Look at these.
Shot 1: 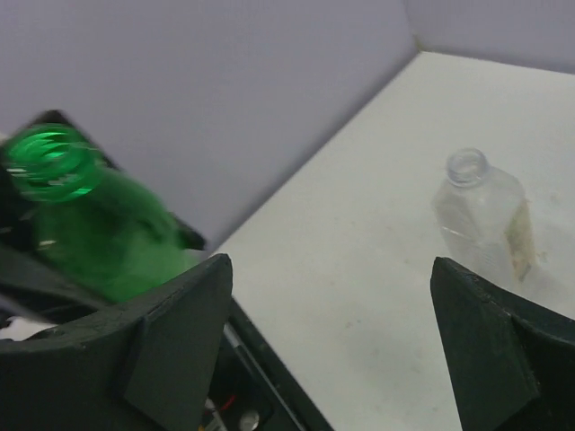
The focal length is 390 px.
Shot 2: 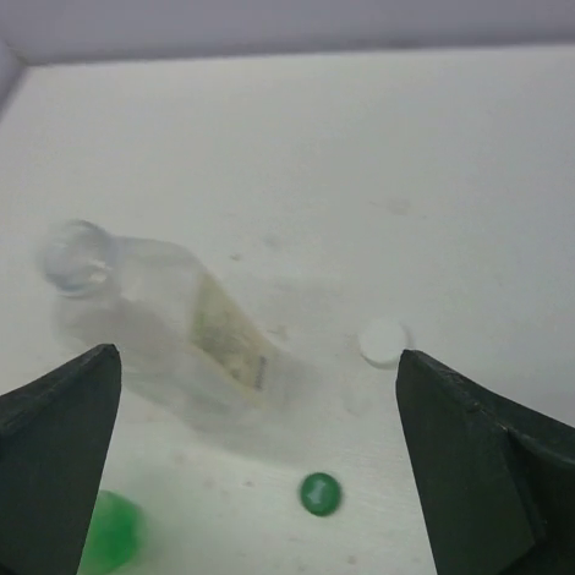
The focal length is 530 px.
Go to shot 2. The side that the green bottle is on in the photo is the left.
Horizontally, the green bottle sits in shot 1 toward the left.
